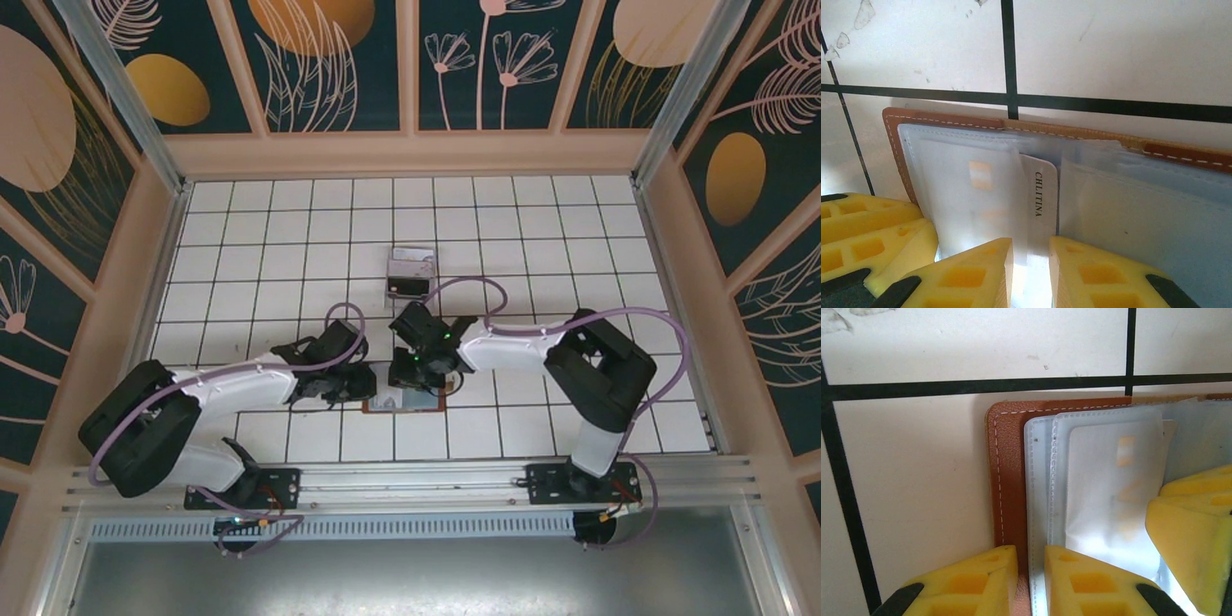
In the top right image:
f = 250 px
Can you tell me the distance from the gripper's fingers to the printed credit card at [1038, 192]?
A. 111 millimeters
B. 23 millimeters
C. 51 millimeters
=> B
